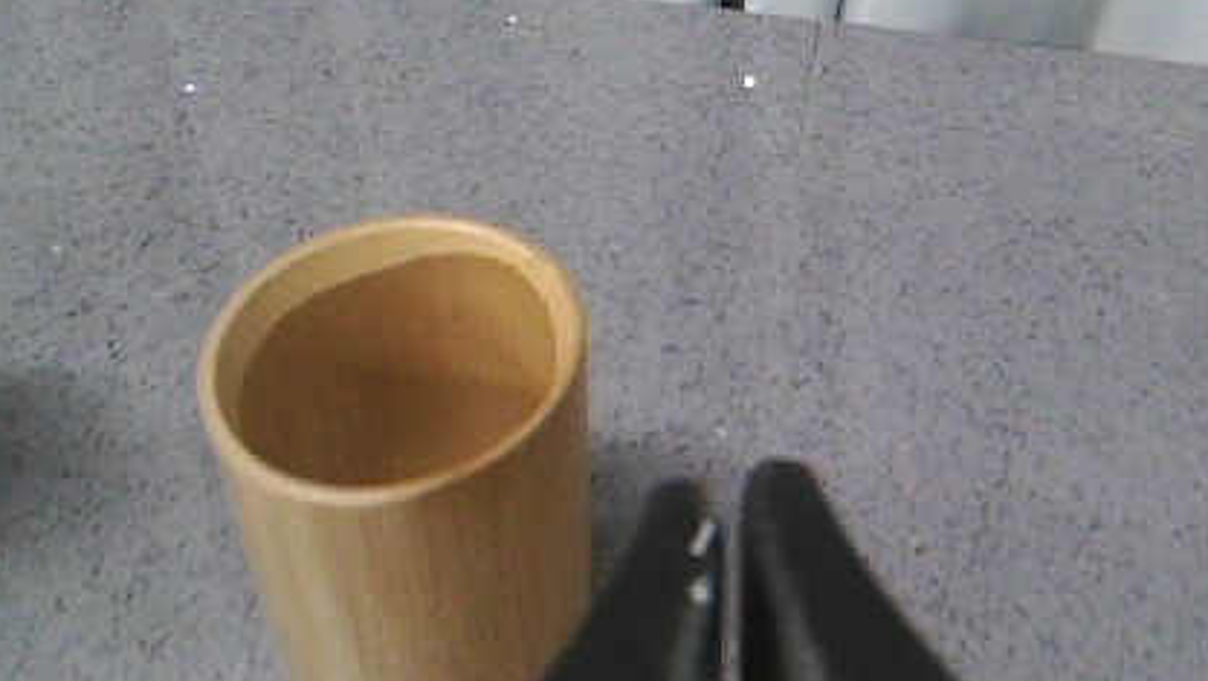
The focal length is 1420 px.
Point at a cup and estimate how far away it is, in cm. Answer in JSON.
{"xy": [392, 375], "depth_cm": 35.5}
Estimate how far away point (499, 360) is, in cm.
35.1
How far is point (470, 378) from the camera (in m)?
0.359
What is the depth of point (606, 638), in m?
0.086
